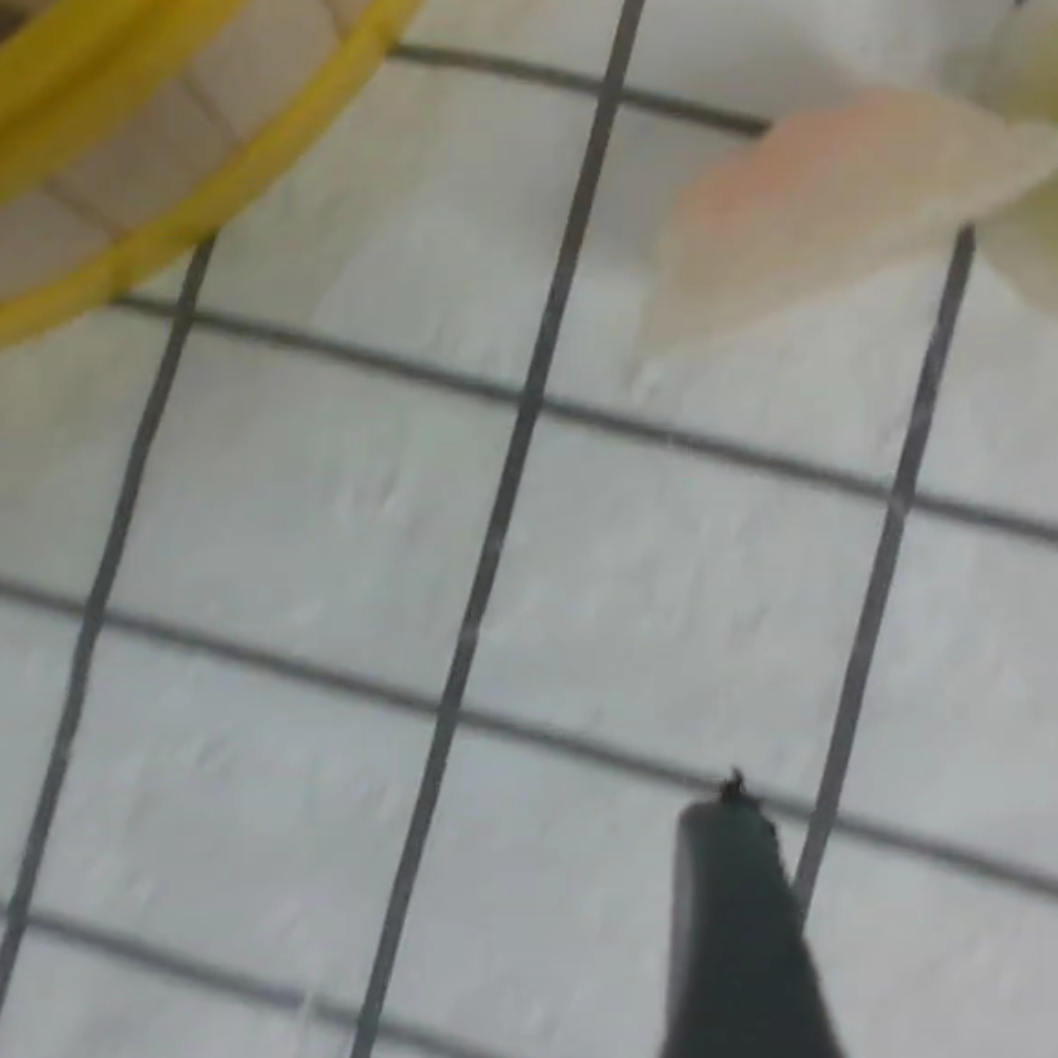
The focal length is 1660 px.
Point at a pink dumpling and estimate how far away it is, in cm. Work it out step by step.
Position in the image: (835, 196)
Edges: (655, 266), (1021, 122)
Span in pixels = √((1021 − 655)² + (266 − 122)²) = 393 px
True span ≈ 4.6 cm
Depth = focal length × true span ÷ span in pixels = 1660 × 4.6 ÷ 393 = 19.4 cm
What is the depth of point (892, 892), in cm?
20.9
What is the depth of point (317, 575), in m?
0.22
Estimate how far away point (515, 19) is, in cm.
22.5
